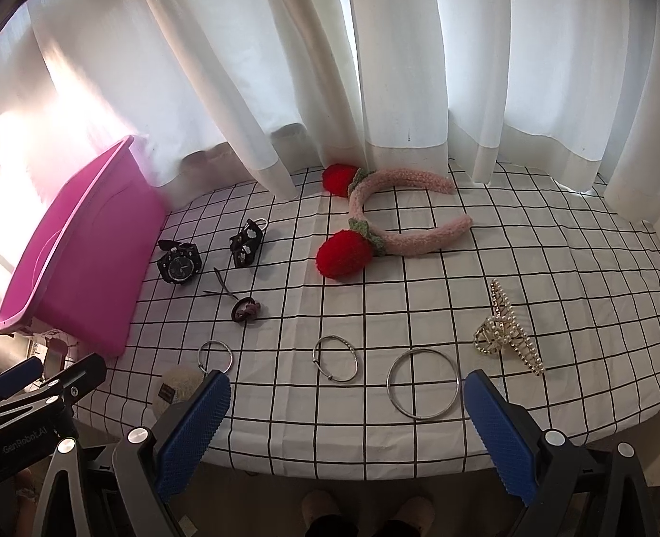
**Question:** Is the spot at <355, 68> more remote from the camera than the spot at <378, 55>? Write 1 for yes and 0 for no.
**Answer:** 1

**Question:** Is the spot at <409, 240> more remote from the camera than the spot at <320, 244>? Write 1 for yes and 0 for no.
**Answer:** 0

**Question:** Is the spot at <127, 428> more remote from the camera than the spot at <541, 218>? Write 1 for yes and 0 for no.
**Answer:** 0

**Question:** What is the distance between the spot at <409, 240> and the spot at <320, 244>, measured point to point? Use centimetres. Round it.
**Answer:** 12 centimeters

